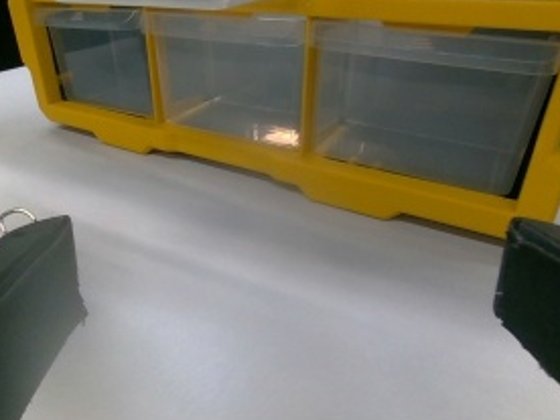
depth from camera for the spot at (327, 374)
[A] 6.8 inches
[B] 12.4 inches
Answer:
A
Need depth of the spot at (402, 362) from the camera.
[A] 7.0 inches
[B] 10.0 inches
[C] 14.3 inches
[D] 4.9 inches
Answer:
A
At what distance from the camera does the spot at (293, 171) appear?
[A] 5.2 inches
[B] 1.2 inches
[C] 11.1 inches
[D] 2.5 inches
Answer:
C
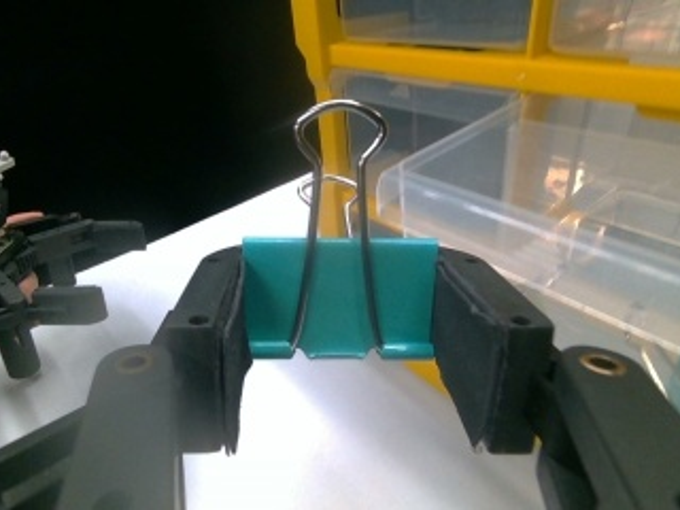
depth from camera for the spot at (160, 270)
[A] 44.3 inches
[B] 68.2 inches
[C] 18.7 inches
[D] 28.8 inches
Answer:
C
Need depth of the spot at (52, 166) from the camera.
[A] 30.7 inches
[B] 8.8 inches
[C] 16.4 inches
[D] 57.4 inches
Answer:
A
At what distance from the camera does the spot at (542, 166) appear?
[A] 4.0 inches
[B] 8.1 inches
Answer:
B
